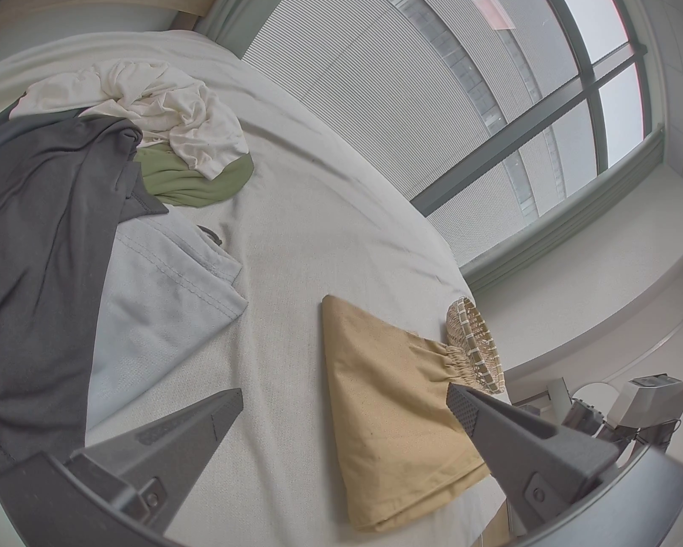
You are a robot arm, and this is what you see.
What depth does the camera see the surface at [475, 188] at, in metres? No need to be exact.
approximately 1.25 metres
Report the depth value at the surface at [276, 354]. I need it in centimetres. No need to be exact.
approximately 20 centimetres
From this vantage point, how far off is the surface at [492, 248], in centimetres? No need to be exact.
approximately 159 centimetres
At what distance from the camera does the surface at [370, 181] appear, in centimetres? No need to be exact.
approximately 82 centimetres
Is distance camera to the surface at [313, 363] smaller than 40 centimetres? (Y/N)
Y
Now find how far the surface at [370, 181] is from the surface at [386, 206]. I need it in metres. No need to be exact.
approximately 0.15 metres
